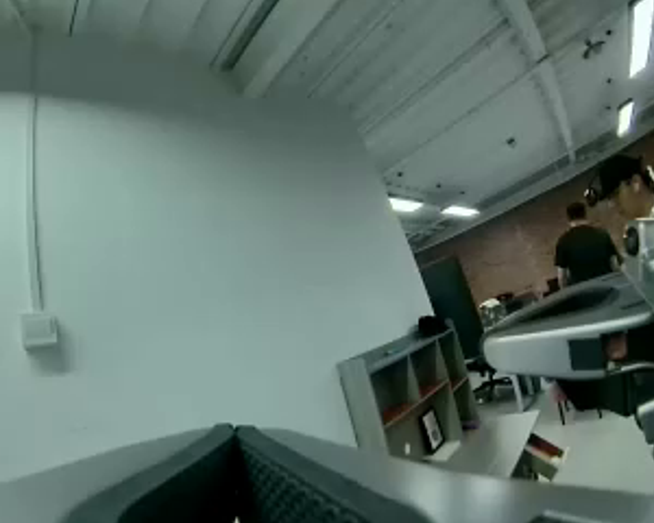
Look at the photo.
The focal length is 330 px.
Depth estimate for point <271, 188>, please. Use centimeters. approx. 138 centimeters
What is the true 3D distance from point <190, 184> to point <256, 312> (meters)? approx. 0.52 meters
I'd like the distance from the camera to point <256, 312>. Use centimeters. approx. 108 centimeters
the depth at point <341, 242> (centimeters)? approx. 159 centimeters
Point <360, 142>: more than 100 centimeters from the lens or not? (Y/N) Y
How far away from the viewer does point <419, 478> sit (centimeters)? approx. 8 centimeters
